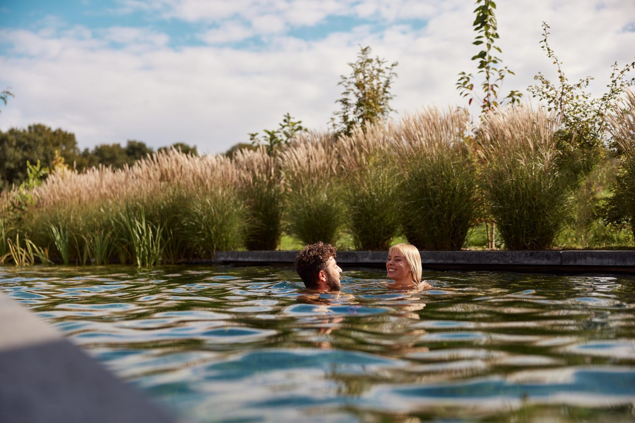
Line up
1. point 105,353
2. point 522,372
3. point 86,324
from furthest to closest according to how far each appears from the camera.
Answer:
point 86,324, point 105,353, point 522,372

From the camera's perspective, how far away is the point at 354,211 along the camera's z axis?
8.25 meters

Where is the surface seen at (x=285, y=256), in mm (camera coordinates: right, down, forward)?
(-472, 663, 8633)

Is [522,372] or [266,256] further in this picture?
[266,256]

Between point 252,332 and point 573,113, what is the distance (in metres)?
8.00

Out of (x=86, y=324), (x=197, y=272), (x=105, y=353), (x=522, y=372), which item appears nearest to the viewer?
(x=522, y=372)

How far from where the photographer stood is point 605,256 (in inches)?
249

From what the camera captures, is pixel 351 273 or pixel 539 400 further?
pixel 351 273

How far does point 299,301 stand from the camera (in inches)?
171

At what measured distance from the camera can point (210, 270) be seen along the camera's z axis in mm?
7898

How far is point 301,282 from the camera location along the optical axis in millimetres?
6055

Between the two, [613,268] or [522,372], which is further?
[613,268]

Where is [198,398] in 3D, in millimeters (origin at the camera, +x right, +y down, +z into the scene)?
(-394, 621, 1937)

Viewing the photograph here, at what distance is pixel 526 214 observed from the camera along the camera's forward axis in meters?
7.04

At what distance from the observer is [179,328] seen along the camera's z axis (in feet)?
11.0

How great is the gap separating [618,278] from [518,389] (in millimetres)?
4229

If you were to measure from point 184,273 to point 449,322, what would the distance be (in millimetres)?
4866

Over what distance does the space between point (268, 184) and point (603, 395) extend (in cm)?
844

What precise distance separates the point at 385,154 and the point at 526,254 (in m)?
2.72

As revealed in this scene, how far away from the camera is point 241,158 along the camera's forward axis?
10688mm

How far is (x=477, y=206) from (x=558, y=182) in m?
1.06

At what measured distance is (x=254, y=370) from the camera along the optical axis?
7.53 feet

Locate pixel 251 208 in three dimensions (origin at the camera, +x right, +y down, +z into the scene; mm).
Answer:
(-1131, -54, 9938)
